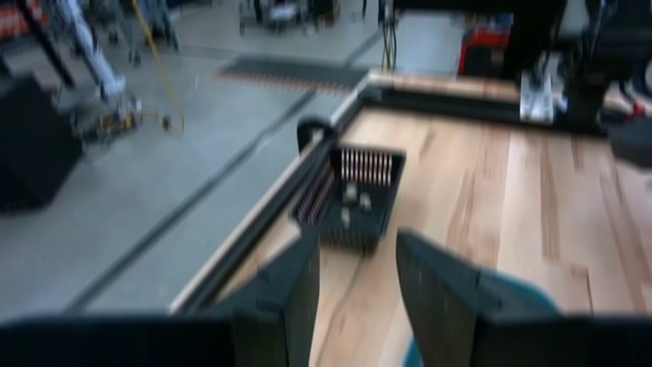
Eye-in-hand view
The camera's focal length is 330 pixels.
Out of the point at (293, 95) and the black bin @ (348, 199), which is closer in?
the black bin @ (348, 199)
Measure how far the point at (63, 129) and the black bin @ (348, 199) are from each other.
238.8 cm
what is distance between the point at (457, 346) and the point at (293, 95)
271.8 cm
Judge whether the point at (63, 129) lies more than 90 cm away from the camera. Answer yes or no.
yes
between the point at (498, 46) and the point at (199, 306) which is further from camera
the point at (498, 46)
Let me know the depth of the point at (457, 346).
6.7 cm
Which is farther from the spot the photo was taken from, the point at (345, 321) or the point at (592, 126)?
the point at (592, 126)
